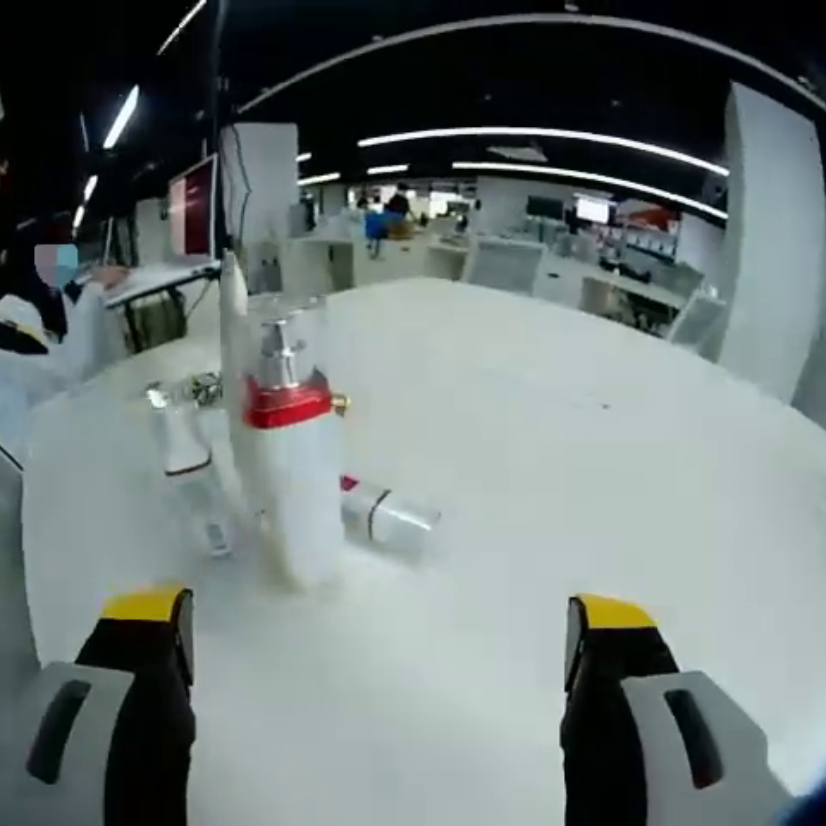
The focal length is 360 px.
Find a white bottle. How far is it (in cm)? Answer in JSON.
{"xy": [293, 422], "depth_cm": 14.5}
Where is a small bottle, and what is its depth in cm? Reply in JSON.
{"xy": [190, 463], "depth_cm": 17.9}
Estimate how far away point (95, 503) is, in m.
0.264
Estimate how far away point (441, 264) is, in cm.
253.3
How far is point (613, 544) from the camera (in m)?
0.221
